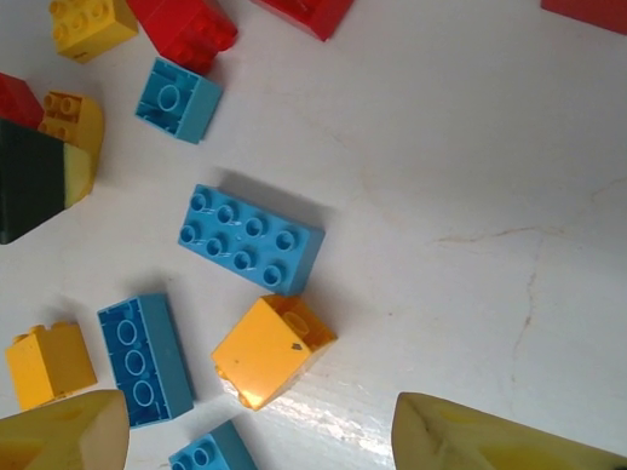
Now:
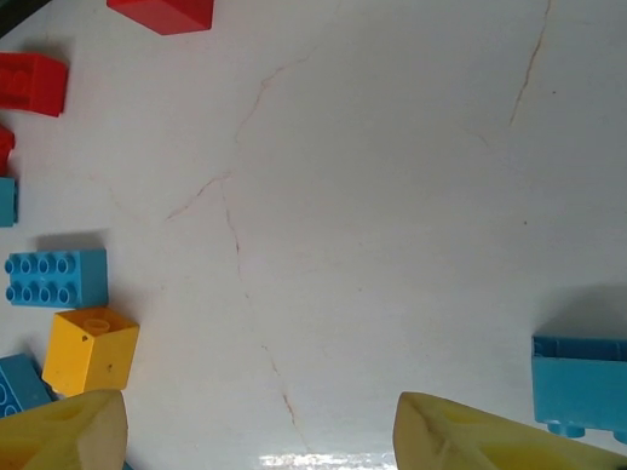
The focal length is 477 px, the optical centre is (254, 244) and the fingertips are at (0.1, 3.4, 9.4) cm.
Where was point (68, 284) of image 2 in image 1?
[277, 261]
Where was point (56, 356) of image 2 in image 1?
[241, 344]
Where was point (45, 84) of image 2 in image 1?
out of view
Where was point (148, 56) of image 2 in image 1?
[496, 19]
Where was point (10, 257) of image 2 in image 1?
[198, 188]
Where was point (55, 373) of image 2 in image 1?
[232, 361]
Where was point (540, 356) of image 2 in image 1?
out of view
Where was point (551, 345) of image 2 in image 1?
out of view
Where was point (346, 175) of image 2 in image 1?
out of view
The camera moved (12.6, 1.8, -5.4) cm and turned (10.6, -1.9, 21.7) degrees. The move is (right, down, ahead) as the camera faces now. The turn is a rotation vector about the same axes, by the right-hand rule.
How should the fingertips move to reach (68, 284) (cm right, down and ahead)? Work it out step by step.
Same point in image 1: (277, 261)
Lens distortion: small
Corrected for the turn = (277, 261) rotated by (-10.6, 1.9, -21.7) degrees = (315, 336)
Disparity in x = 315 − 68 = 247 px
Pixels from centre = 315 − 254 = 61 px
Depth = (focal length × move right − pixels from centre × move ahead) / disparity = (477 × 12.6 − 61 × (-5.4)) / 247 = (6010.2 − (-329.4)) / 247 = 6339.6 / 247 = 25.7 cm
Right of the camera = (x − centre x) × depth / focal length = (68 − 254) × 25.7 / 477 = -10.0 cm
Down from the camera = (y − centre y) × depth / focal length = (284 − 244) × 25.7 / 477 = 2.2 cm
Offset = (right, down, depth) − fingertips = (-10.0, 2.2, 25.7) − (0.1, 3.4, 9.4) = (-10.1, -1.2, 16.3) cm
Is that point where the fingertips would close? no
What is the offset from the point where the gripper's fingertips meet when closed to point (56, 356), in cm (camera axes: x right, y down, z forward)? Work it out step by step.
Same point in image 1: (241, 344)
Lens distortion: small
Corrected for the turn = (241, 344) rotated by (-10.6, 1.9, -21.7) degrees = (314, 433)
Disparity in x = 314 − 56 = 258 px
Pixels from centre = 314 − 254 = 60 px
Depth = (focal length × move right − pixels from centre × move ahead) / disparity = (477 × 12.6 − 60 × (-5.4)) / 258 = (6010.2 − (-324)) / 258 = 6334.2 / 258 = 24.6 cm
Right of the camera = (x − centre x) × depth / focal length = (56 − 254) × 24.6 / 477 = -10.2 cm
Down from the camera = (y − centre y) × depth / focal length = (356 − 244) × 24.6 / 477 = 5.8 cm
Offset = (right, down, depth) − fingertips = (-10.2, 5.8, 24.6) − (0.1, 3.4, 9.4) = (-10.3, 2.4, 15.2) cm
Is that point where the fingertips would close? no
